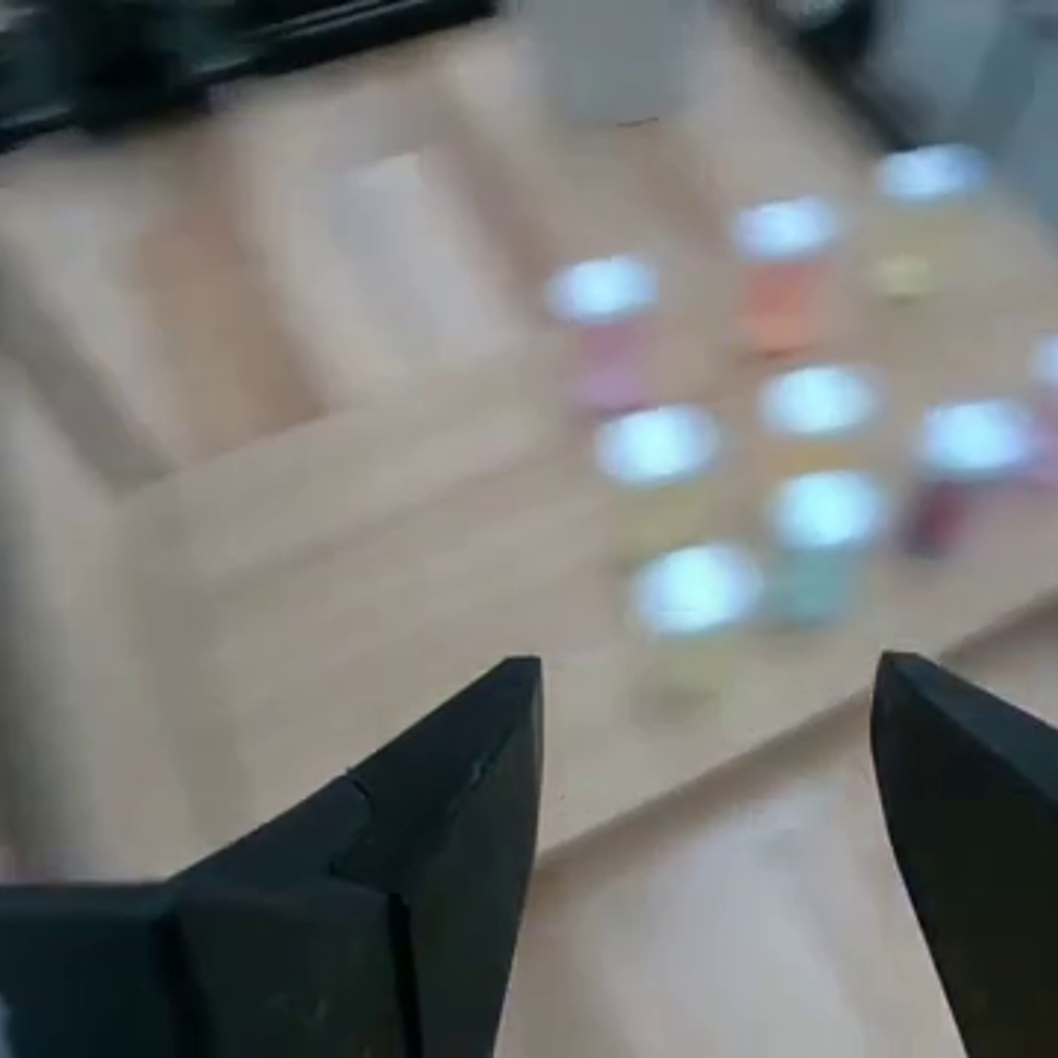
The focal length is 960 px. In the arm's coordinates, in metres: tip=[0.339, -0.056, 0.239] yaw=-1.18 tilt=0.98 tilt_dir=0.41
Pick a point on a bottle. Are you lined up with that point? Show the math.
Bottle: pixel (830, 504)
Spot straight below the gripper: (684, 1020)
Offset right in the picture ≈ 0.046 m
Offset up in the picture ≈ 0.125 m
Picture right, in the arm's axes = (cos(yaw), sin(yaw)) = (cos(-1.18), sin(-1.18)) = (0.381, -0.925)
Picture up, in the arm's axes = (-sin(yaw), cos(yaw)) = (0.925, 0.381)
Move = offset right · picture right + offset up · picture up = 0.046 · (0.381, -0.925) + 0.125 · (0.925, 0.381) = (0.133, 0.005) m
Goal = tip + move = (0.339, -0.056) + (0.133, 0.005) = (0.472, -0.051) m
Distance to move = √(0.133² + 0.005²) = 0.133 m
Lined up (within 0.02 m)? 0.133 ≥ 0.02, so no
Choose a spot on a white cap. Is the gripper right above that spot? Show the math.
White cap: pixel (700, 586)
Spot straight below the gripper: (684, 1020)
Offset right in the picture ≈ 0.006 m
Offset up in the picture ≈ 0.096 m
Picture right, in the arm's axes = (cos(yaw), sin(yaw)) = (cos(-1.18), sin(-1.18)) = (0.381, -0.925)
Picture up, in the arm's axes = (-sin(yaw), cos(yaw)) = (0.925, 0.381)
Move = offset right · picture right + offset up · picture up = 0.006 · (0.381, -0.925) + 0.096 · (0.925, 0.381) = (0.091, 0.031) m
Goal = tip + move = (0.339, -0.056) + (0.091, 0.031) = (0.430, -0.025) m
Distance to move = √(0.091² + 0.031²) = 0.096 m
Lined up (within 0.02 m)? 0.096 ≥ 0.02, so no
